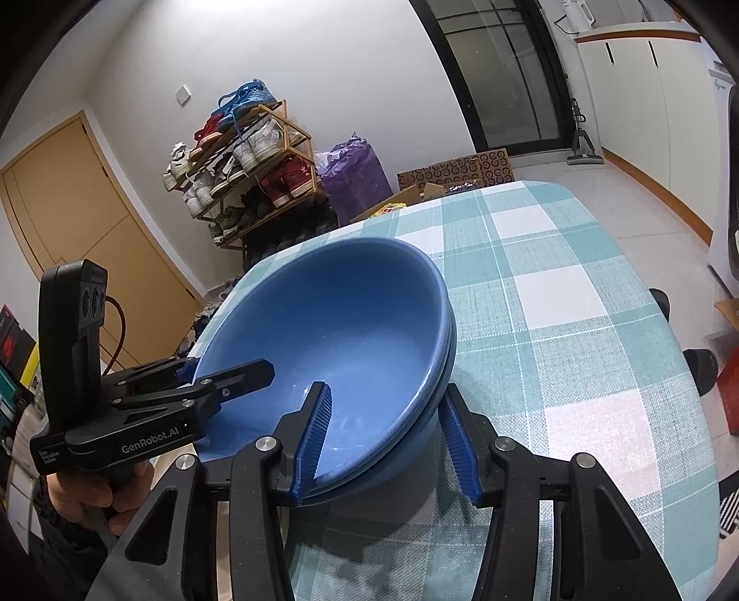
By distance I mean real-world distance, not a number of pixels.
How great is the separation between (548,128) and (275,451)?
2.092 m

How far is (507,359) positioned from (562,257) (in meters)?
0.144

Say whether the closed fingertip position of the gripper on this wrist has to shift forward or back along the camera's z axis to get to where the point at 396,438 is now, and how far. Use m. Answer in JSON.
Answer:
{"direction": "back", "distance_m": 0.036}

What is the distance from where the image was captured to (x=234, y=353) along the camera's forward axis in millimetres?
192

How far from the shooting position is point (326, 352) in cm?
21.9

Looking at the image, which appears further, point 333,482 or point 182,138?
point 182,138

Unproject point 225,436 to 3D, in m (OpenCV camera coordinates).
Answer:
(-0.097, 0.071, 0.144)

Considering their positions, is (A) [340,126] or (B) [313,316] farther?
(A) [340,126]

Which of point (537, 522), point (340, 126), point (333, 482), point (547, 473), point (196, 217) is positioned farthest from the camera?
point (196, 217)

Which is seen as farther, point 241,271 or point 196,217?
point 241,271

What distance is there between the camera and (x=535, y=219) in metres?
0.318

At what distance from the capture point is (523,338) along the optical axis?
0.694 ft

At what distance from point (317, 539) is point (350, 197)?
100.0 centimetres

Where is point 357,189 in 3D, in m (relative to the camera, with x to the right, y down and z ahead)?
(-0.093, -0.471, 0.945)

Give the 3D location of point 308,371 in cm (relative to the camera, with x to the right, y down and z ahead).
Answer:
(-5.9, 4.0, 21.5)

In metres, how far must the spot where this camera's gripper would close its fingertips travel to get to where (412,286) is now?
0.071

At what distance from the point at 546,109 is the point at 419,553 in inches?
82.20

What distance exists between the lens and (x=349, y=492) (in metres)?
0.096

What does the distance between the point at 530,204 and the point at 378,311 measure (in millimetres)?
310

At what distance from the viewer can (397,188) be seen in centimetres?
118.8

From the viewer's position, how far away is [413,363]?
0.173 meters

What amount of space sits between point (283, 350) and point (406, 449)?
0.149m

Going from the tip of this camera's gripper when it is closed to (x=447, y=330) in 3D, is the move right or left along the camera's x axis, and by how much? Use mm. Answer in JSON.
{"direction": "right", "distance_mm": 24}

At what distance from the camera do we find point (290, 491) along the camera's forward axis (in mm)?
62

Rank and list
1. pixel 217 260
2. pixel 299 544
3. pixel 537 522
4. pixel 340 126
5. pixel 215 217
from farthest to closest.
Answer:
pixel 217 260, pixel 215 217, pixel 340 126, pixel 299 544, pixel 537 522

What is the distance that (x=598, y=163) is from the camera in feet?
3.983

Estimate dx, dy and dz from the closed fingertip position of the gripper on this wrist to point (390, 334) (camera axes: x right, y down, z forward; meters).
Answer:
(0.004, -0.027, 0.067)
